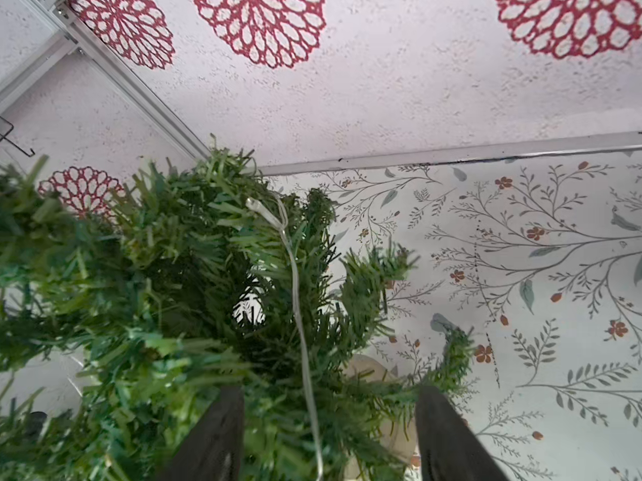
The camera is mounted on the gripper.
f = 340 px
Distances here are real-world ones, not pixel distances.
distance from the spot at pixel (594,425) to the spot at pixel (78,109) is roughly 33 inches
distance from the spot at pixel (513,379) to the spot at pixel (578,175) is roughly 9 inches
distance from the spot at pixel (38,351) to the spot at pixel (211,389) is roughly 3 inches
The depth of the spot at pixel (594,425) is 10 inches.
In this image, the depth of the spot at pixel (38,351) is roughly 6 inches.
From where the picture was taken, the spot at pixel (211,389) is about 5 inches away.
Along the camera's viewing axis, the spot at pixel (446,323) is 14 inches out.
